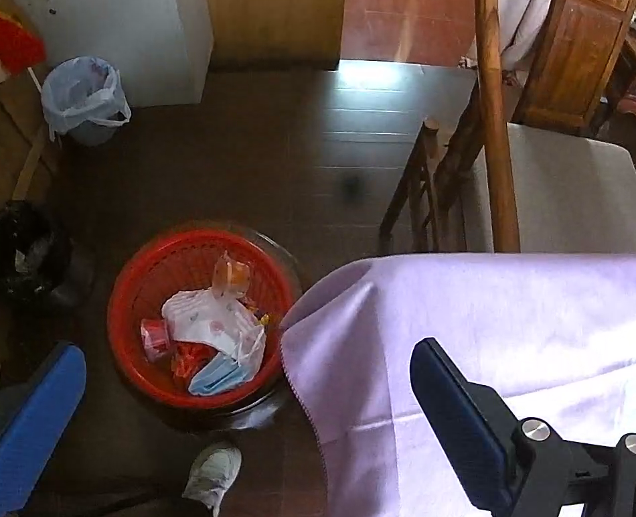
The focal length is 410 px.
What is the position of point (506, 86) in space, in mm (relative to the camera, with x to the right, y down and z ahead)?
(863, -730, 1578)

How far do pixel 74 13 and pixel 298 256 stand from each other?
0.967m

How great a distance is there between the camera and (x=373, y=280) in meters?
0.265

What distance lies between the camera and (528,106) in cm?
68.2

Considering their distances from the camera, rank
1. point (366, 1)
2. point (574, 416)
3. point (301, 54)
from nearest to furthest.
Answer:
1. point (574, 416)
2. point (301, 54)
3. point (366, 1)

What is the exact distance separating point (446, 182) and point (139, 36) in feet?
3.161

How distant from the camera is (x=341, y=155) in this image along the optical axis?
127.7cm

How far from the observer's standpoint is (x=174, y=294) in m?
0.540

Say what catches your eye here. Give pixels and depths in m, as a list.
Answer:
- lilac tablecloth (549,328): 0.264 m

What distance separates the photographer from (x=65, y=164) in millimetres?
1170

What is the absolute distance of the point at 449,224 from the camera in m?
0.694

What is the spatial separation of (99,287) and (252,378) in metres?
0.777

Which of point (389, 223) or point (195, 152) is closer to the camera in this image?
point (389, 223)

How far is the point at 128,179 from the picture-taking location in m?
1.168

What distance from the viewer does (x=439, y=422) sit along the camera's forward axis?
10.1cm

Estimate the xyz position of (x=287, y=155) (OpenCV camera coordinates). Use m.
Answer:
(-0.091, -0.320, 1.258)

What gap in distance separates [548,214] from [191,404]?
0.604m

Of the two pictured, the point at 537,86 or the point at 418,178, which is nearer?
the point at 537,86
